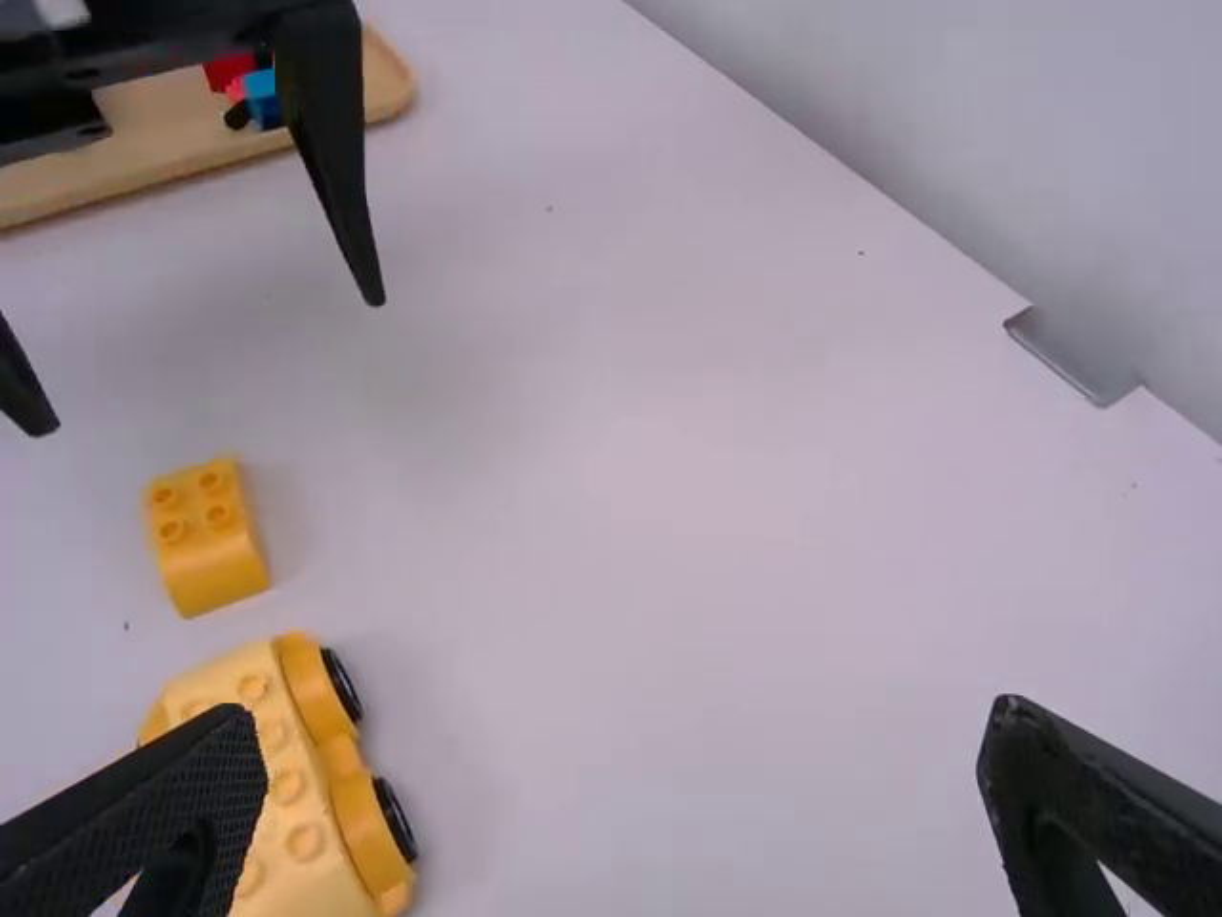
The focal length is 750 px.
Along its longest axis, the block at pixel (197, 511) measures 2.1 in.
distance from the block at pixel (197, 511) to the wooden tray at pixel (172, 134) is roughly 11.1 in
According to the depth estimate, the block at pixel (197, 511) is 10.8 in from the camera.
